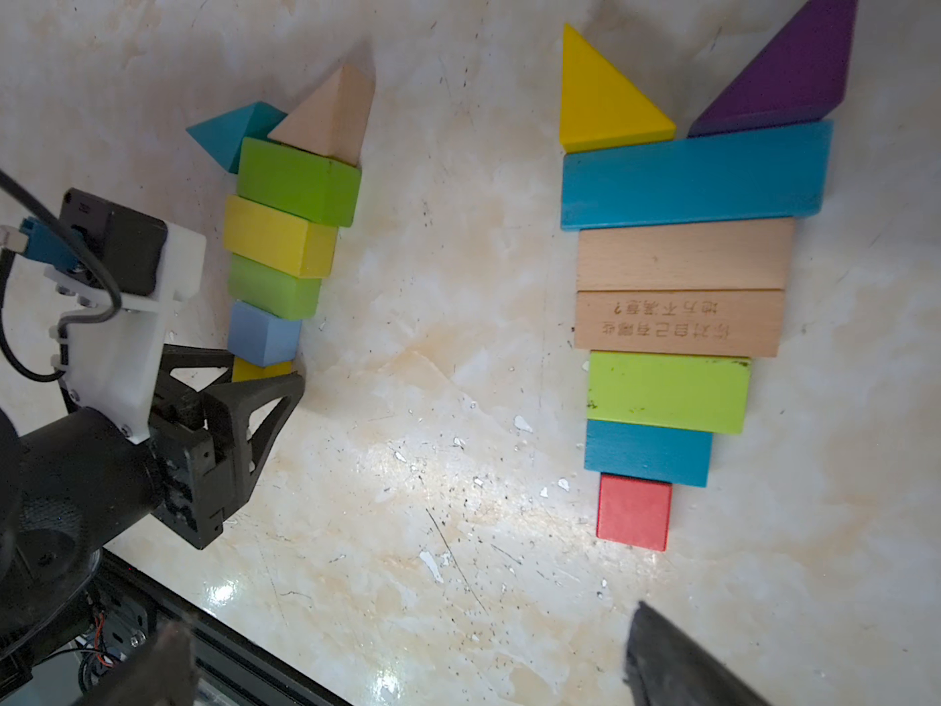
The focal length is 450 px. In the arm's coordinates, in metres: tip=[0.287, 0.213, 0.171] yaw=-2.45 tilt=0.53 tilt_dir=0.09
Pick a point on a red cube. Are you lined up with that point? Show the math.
Red cube: pixel (633, 511)
Spot straight below the gripper: (548, 444)
Gap right in the image ≈ 0.042 m
Gap up in the image ≈ -0.021 m
Image right, in the arm's axes = (cos(yaw), sin(yaw)) = (cos(-2.45), sin(-2.45)) = (-0.770, -0.638)
Image up, in the arm's axes = (-sin(yaw), cos(yaw)) = (0.638, -0.770)
Move = gap right * image right + gap up * image up = 0.042 * (-0.770, -0.638) + (-0.021) * (0.638, -0.770) = (-0.046, -0.011) m
New position = tip + move = (0.287, 0.213) + (-0.046, -0.011) = (0.241, 0.202) m
Length of the move = sqrt((-0.046)^2 + (-0.011)^2) = 0.047 m
Lined up (within 0.02 m)? 0.047 >= 0.02, so no
